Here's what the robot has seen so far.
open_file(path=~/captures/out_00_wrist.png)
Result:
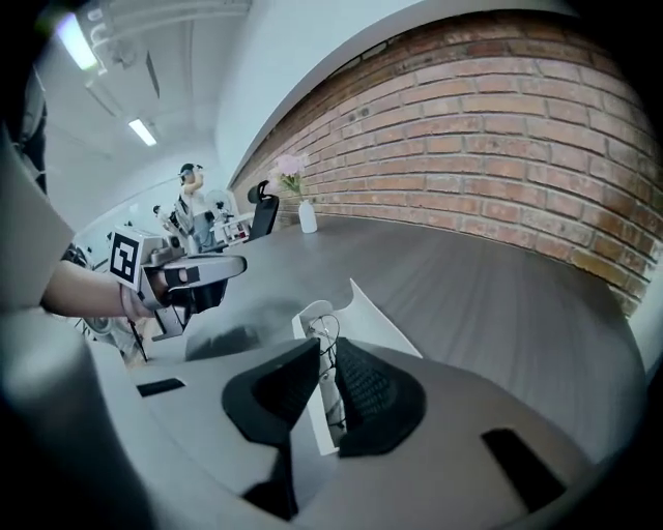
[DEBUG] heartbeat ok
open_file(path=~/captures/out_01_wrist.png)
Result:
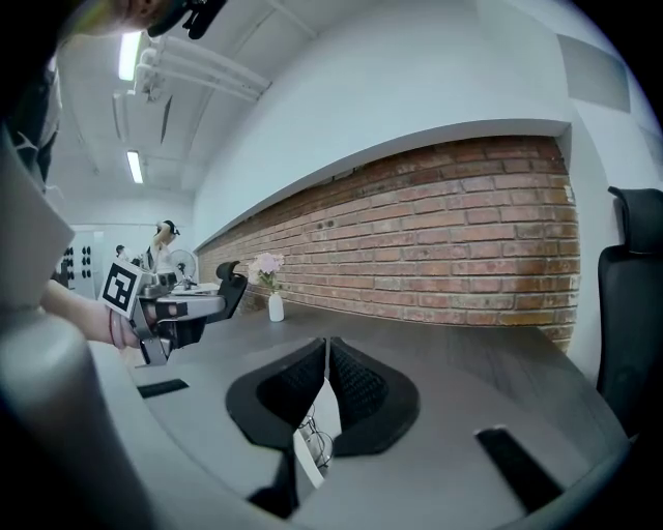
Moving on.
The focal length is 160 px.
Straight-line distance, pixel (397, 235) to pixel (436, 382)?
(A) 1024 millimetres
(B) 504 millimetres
(B) 504 millimetres
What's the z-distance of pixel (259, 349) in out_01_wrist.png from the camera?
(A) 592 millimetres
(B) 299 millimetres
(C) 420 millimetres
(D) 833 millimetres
(C) 420 millimetres
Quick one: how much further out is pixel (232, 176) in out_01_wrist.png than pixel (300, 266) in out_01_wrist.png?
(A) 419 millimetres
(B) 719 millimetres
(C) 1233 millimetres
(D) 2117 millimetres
(A) 419 millimetres
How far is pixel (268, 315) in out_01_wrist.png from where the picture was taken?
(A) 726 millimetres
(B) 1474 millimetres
(A) 726 millimetres
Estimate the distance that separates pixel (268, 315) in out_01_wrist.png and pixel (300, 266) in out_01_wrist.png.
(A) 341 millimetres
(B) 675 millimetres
(A) 341 millimetres
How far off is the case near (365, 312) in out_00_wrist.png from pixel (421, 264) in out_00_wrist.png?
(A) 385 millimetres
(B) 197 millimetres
(B) 197 millimetres
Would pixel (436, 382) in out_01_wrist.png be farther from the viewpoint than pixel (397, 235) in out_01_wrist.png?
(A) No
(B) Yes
(A) No
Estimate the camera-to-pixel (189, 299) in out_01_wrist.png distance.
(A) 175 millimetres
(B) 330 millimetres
(A) 175 millimetres
